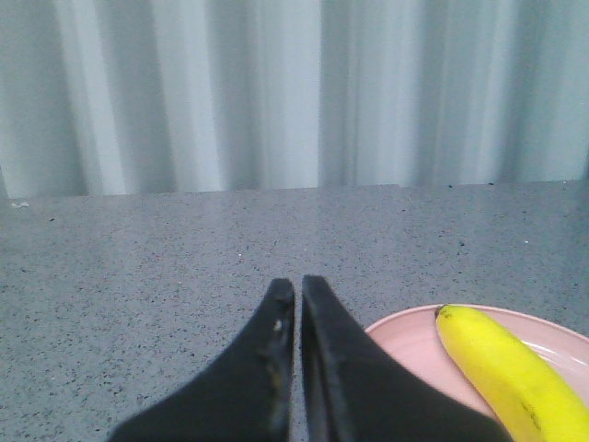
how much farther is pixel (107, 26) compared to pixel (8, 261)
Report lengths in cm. About 11.9 cm further away.
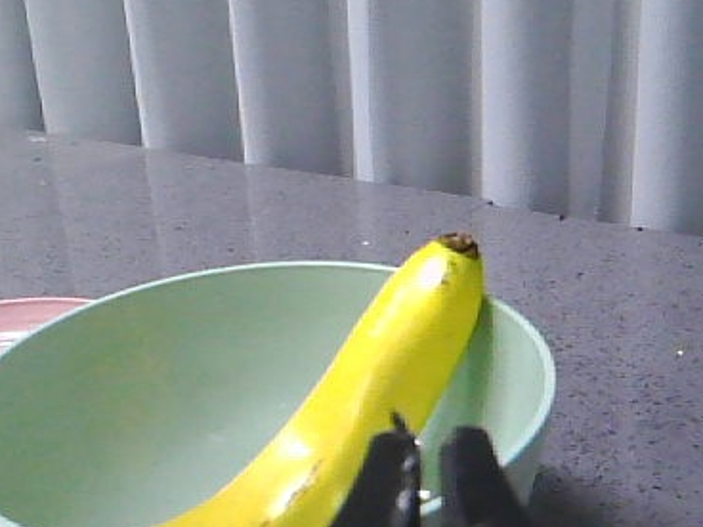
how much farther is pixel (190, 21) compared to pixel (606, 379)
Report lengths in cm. About 45.7 cm further away.
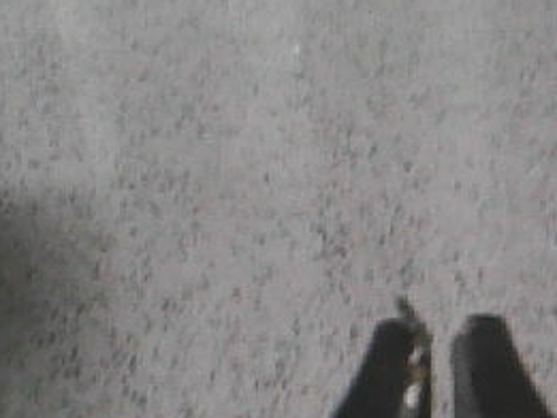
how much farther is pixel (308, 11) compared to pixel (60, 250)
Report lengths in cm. About 12.2 cm further away.
